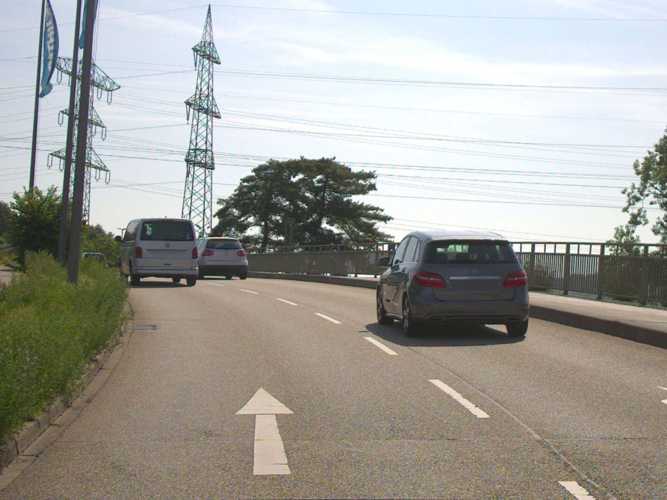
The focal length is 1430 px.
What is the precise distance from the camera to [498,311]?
19.3 m

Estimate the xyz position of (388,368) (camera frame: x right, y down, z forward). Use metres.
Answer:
(0.61, 1.31, 15.87)

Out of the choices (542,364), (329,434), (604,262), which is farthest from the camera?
(604,262)

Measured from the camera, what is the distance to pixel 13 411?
9275 millimetres

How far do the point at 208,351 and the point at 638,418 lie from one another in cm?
753

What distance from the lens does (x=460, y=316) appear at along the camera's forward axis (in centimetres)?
1932

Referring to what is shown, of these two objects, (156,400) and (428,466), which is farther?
(156,400)

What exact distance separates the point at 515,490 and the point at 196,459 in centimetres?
230

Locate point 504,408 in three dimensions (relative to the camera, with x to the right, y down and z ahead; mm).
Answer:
(1463, 1354, 12228)

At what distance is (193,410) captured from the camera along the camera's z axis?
12.3 metres

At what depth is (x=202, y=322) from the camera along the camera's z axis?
2331 cm

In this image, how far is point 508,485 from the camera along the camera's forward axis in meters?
8.77

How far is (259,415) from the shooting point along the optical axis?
11.9 metres

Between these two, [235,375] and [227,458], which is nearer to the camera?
[227,458]

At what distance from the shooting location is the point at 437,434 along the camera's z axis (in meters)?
10.8

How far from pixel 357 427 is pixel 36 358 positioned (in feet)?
8.69

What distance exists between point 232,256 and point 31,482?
39866mm

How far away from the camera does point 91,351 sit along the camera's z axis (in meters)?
12.7

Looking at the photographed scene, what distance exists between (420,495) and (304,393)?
5.21m

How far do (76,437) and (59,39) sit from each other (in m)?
49.7

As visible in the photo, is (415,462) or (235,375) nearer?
(415,462)

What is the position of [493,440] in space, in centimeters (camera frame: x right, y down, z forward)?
(117, 139, 1049)

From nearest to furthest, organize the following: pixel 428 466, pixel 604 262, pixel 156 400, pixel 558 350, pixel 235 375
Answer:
pixel 428 466 → pixel 156 400 → pixel 235 375 → pixel 558 350 → pixel 604 262
